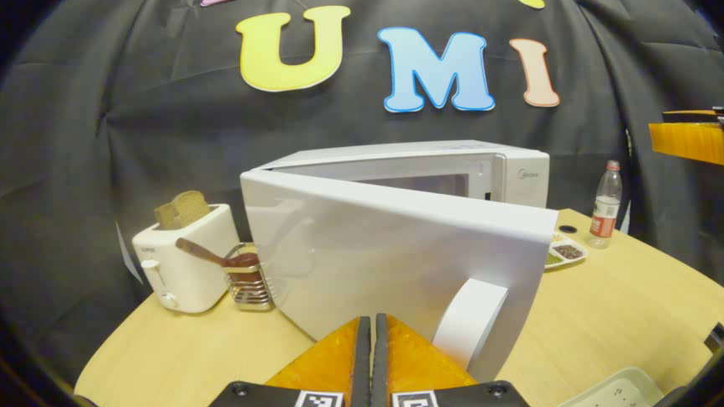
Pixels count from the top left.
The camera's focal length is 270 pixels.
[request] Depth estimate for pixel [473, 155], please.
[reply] 34.1 centimetres
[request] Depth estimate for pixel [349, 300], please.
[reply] 20.6 centimetres
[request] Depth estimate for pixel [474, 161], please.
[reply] 34.3 centimetres
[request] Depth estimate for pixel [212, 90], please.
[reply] 62.9 centimetres
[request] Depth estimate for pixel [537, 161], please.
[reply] 31.5 centimetres
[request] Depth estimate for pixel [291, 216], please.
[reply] 24.1 centimetres
